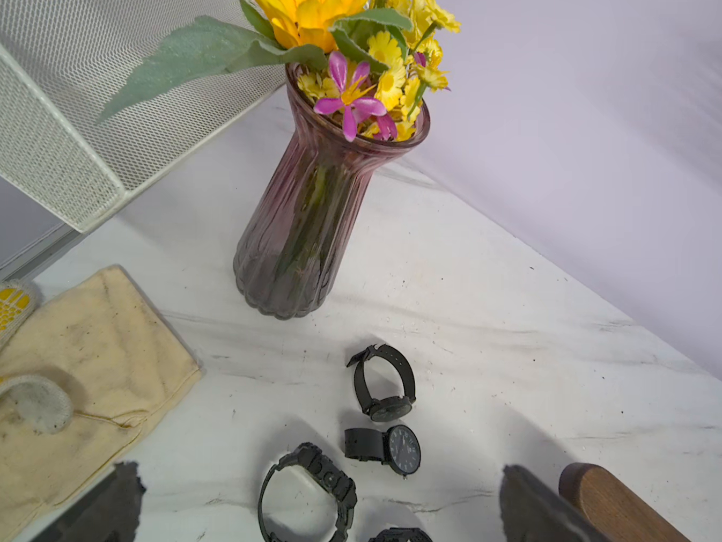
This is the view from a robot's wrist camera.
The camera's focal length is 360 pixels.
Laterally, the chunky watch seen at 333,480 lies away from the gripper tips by 8mm right.
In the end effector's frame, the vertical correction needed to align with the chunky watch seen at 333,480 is 163mm down.
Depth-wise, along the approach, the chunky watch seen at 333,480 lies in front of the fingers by 120mm.
